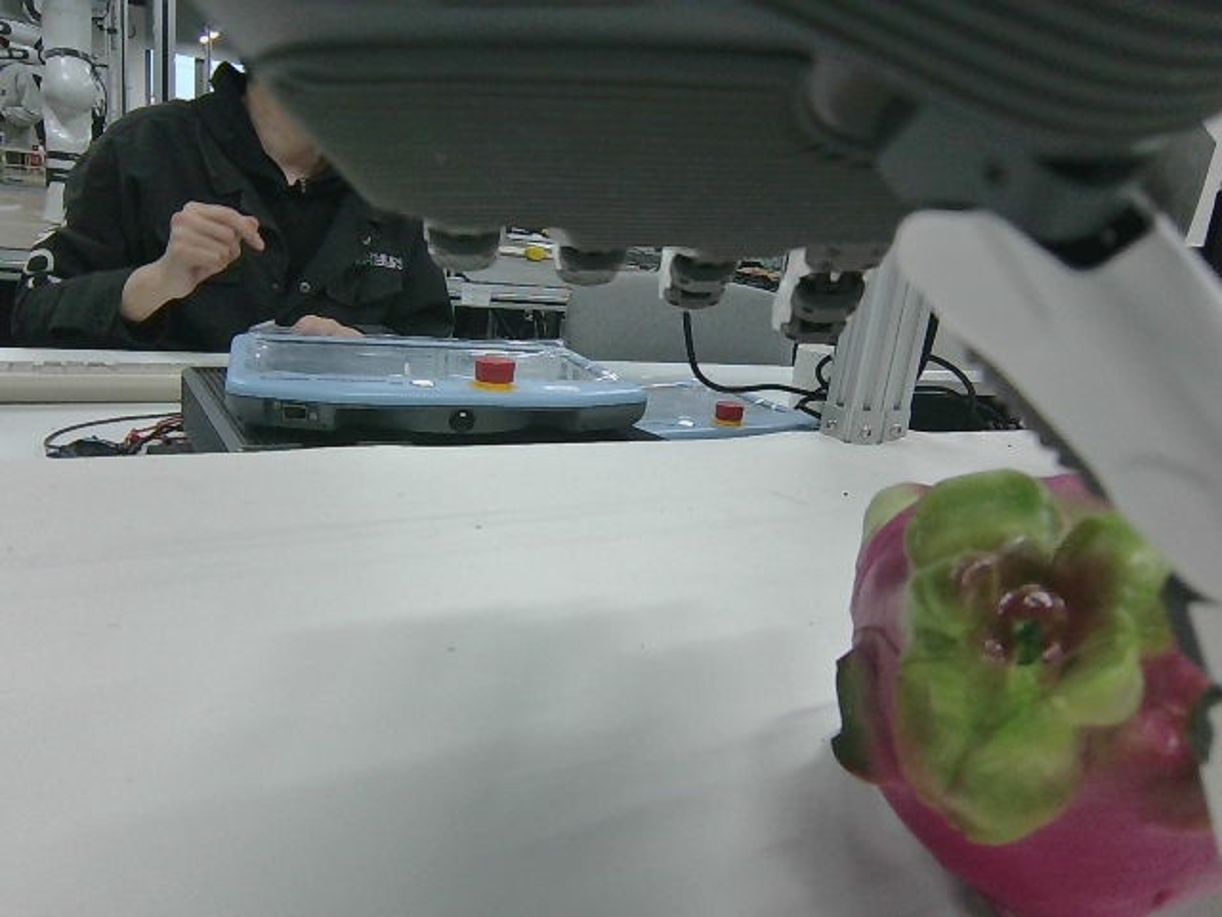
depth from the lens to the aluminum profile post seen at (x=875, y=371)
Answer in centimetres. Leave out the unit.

65.6

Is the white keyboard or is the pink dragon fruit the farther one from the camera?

white keyboard

